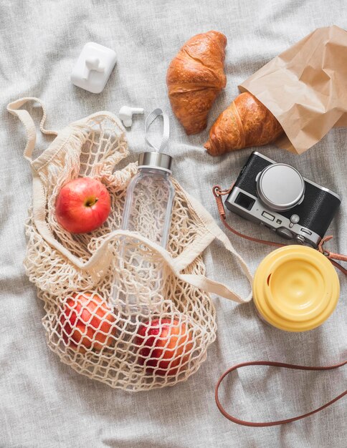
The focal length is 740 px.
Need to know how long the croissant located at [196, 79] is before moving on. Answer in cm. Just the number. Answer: 14
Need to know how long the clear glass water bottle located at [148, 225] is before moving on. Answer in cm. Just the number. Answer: 27
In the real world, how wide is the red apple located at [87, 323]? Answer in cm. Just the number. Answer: 8
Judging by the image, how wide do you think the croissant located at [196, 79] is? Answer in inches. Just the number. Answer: 3
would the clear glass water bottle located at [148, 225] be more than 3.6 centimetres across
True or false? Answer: true
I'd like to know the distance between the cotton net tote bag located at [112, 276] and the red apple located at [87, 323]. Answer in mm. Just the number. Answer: 81
